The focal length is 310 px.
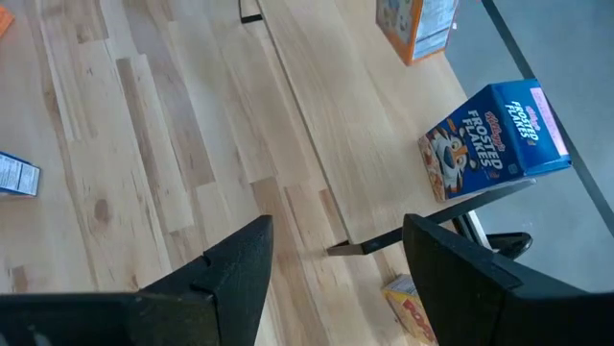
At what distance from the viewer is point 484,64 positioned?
65.29 inches

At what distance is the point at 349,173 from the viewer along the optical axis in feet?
1.066

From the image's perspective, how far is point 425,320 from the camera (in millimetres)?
348

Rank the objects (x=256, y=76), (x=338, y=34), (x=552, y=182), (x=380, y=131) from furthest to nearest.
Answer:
(x=552, y=182) > (x=256, y=76) > (x=338, y=34) > (x=380, y=131)

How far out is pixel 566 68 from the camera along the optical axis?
1742 mm

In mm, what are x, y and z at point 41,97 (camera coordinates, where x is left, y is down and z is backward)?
(389, -109, -442)

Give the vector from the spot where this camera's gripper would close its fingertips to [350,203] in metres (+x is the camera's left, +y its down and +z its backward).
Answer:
(-0.028, 0.012, -0.208)

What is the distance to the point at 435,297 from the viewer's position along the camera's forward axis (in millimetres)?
83

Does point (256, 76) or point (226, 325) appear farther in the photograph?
point (256, 76)

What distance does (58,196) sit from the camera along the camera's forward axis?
41.3cm

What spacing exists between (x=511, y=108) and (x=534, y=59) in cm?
194.7

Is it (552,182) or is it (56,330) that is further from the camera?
(552,182)

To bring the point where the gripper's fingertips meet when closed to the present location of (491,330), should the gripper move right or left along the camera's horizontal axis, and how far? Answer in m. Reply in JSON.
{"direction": "right", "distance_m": 0.025}

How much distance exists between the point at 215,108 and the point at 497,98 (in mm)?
381

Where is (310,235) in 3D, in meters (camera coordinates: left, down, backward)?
(0.003, 0.090, -0.449)

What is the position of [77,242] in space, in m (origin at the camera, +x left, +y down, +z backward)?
(0.308, 0.090, -0.403)

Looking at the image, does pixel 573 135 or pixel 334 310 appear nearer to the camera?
pixel 334 310

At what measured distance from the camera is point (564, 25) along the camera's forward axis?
182.0 cm

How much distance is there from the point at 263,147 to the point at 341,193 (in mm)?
195

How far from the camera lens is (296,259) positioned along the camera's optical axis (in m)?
0.438

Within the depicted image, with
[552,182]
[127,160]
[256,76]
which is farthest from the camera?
[552,182]

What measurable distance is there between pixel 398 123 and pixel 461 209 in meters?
0.113

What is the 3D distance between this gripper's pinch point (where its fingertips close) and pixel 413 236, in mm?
24

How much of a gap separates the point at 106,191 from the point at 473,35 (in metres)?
1.897

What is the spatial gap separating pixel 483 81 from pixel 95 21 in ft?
5.592

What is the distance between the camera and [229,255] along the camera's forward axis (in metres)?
0.075

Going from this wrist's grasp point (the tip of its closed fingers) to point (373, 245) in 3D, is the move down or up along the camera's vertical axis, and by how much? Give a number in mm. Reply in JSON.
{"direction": "down", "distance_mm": 46}
